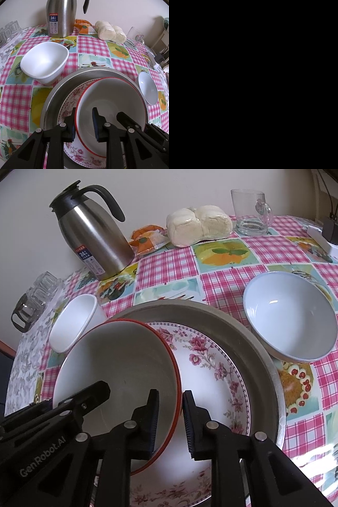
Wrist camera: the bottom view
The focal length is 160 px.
Between the square white bowl seen at <73, 322> and the round pale bowl seen at <289, 317>, the one that lies farther from the camera is the square white bowl.
Between the wide metal pan seen at <255, 351> and the pink floral plate seen at <206, 366>, the one that lies farther from the camera is the pink floral plate.
Between the steel thermos jug seen at <92, 239> and pixel <191, 437>, the one that lies farther from the camera is the steel thermos jug seen at <92, 239>.
Between pixel <172, 229> and pixel <287, 373>, the one that lies farther from the camera is pixel <172, 229>.
